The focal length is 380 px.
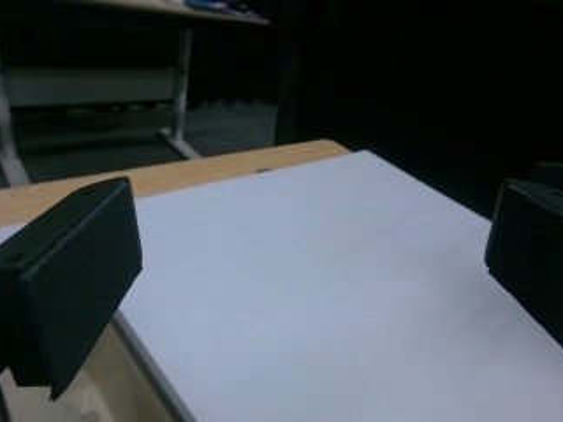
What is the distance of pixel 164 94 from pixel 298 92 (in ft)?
2.493

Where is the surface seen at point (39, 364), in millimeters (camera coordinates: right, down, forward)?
(-39, 25, 62)

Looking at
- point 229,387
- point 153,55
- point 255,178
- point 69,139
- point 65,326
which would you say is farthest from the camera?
point 153,55

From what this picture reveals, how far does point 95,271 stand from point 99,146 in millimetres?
2084

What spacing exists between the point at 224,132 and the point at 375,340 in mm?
2193

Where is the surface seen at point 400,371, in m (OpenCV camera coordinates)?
(0.109, 0.148, 0.348)

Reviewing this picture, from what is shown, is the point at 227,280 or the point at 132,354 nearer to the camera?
the point at 132,354

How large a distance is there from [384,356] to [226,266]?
18.3 cm

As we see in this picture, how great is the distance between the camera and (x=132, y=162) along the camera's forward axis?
6.142 ft

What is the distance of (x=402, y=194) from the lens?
659 millimetres

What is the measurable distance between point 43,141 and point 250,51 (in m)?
1.617

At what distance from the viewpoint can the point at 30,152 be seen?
175.3 centimetres

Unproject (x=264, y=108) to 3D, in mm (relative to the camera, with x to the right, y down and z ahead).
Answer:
(-131, -815, 3027)

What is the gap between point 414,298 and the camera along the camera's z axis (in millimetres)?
439

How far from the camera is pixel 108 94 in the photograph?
5.782ft

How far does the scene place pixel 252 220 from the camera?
495mm

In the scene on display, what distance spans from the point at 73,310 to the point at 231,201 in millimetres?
455

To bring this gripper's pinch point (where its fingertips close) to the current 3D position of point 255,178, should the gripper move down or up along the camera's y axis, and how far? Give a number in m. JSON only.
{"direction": "up", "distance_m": 0.052}

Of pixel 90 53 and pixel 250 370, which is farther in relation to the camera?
pixel 90 53

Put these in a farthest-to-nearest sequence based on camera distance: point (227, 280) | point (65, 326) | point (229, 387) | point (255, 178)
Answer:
point (255, 178) > point (227, 280) > point (229, 387) > point (65, 326)

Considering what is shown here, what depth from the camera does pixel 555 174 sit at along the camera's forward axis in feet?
1.292

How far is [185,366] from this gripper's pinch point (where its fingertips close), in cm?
24.5

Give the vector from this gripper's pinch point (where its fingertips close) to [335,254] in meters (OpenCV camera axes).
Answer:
(0.056, 0.052, 0.364)

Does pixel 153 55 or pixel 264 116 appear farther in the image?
pixel 264 116

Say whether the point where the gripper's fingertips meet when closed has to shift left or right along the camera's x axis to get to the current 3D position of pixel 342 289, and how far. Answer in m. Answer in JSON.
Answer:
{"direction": "right", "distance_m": 0.056}

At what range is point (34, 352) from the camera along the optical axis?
61mm

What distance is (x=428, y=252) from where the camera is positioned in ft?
1.723
